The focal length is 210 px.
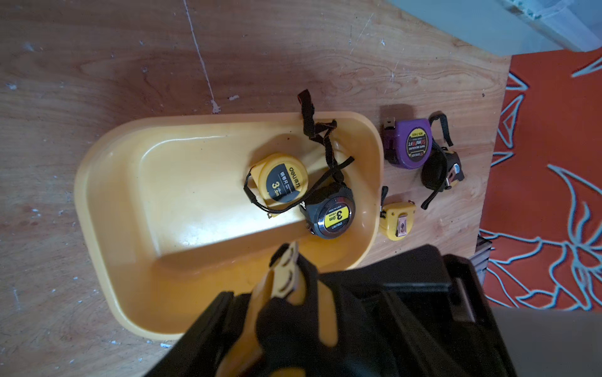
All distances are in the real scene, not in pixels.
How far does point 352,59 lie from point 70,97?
0.268 meters

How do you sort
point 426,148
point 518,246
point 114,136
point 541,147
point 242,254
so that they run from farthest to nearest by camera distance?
point 518,246, point 541,147, point 426,148, point 242,254, point 114,136

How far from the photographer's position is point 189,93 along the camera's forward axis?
0.628 ft

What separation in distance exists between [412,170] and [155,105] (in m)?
0.361

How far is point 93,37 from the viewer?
0.515 feet

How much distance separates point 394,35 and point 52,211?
1.293ft

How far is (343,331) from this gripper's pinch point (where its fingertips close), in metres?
0.033

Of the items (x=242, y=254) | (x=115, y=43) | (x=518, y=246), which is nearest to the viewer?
(x=115, y=43)

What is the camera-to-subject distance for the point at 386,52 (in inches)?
10.87

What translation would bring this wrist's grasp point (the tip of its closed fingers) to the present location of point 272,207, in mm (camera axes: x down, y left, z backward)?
(-27, 32, -130)

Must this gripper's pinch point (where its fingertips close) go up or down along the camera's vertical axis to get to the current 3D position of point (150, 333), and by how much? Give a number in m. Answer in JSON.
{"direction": "down", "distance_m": 0.057}

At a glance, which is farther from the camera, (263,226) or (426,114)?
(426,114)

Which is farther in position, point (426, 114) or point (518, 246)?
point (518, 246)

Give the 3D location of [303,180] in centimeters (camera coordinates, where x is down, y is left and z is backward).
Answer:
(-0.4, -0.1, -22.5)

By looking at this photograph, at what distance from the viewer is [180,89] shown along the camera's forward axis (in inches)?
7.40

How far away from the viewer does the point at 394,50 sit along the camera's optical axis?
281 millimetres

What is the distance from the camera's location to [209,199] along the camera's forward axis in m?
0.219

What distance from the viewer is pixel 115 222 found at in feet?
0.525

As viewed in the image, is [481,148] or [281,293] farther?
[481,148]

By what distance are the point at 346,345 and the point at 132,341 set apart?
271mm

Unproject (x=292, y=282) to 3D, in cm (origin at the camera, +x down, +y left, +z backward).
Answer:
(3.4, 0.4, -7.8)

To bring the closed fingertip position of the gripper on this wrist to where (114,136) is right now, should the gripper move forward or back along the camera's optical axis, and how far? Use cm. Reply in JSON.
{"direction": "forward", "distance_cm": 3.3}

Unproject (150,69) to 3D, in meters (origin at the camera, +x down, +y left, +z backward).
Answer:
(-0.090, 0.127, -0.176)

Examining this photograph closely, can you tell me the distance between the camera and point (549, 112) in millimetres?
422

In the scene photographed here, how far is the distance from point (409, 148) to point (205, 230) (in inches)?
10.88

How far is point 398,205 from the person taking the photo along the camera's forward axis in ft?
1.144

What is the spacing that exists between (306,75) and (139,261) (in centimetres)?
23.9
